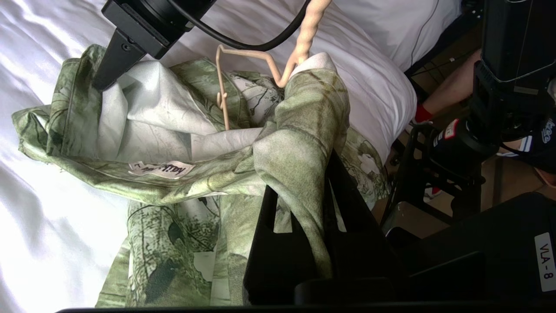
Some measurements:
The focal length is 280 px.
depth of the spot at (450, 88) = 49 in
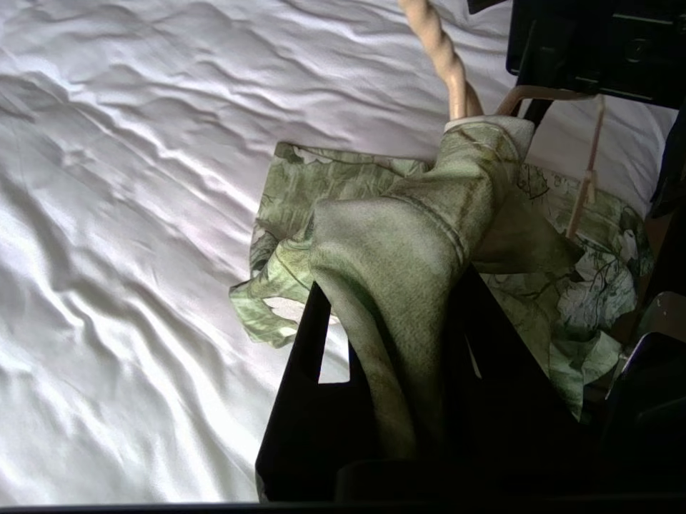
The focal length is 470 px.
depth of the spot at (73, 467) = 15 in
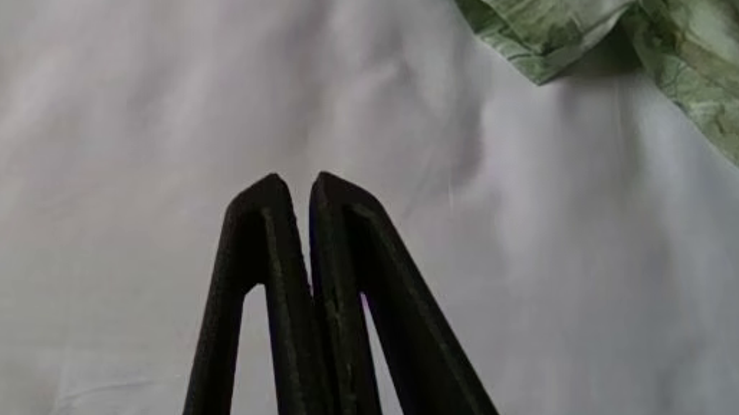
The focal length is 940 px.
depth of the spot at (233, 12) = 16 in
